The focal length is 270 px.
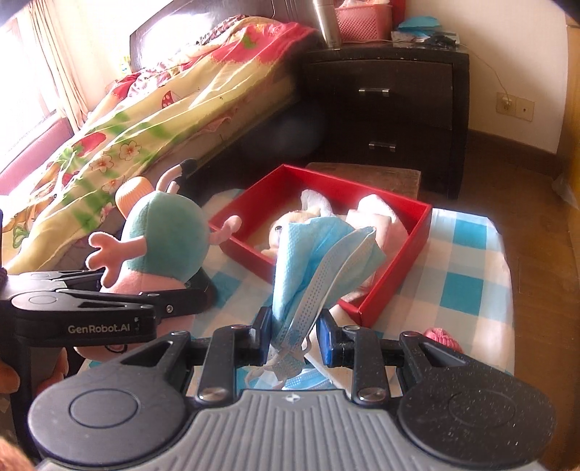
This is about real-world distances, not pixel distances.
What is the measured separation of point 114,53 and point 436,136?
2564mm

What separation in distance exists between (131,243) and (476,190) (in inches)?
39.07

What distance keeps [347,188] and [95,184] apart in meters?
0.47

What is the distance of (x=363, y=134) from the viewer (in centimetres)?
78.5

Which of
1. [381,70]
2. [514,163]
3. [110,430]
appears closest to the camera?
[110,430]

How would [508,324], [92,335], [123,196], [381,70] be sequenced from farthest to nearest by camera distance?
[381,70], [123,196], [508,324], [92,335]

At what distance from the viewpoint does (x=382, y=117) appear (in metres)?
0.70

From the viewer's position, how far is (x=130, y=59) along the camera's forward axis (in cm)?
138.5

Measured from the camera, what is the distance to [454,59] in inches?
17.76

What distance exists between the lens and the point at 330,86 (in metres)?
0.71

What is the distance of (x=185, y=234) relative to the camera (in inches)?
7.33

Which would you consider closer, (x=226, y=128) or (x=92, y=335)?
(x=92, y=335)

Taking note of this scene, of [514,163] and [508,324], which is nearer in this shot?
[508,324]

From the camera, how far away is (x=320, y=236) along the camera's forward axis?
12.6 cm

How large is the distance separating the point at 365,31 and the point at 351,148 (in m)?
0.43

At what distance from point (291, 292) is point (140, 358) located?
0.229ft

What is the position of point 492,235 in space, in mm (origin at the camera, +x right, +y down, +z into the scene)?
(307, -25, 330)

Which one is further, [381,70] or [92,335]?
[381,70]

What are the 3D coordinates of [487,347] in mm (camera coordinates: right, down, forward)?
(225, 110, 238)

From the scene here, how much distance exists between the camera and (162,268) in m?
0.17

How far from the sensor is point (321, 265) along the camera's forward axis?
119 mm

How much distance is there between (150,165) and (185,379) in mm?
514

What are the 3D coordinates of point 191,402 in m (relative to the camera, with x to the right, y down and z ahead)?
(-0.024, 0.036, 0.055)
